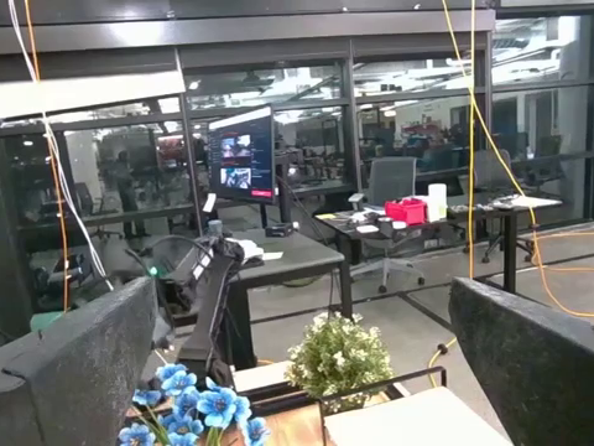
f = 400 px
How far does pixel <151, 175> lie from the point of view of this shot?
3464 millimeters
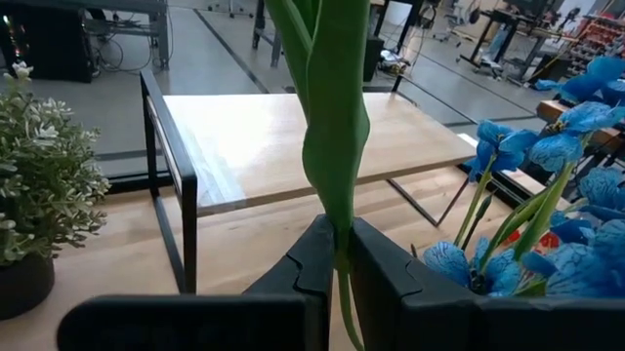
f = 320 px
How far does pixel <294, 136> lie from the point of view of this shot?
370 millimeters
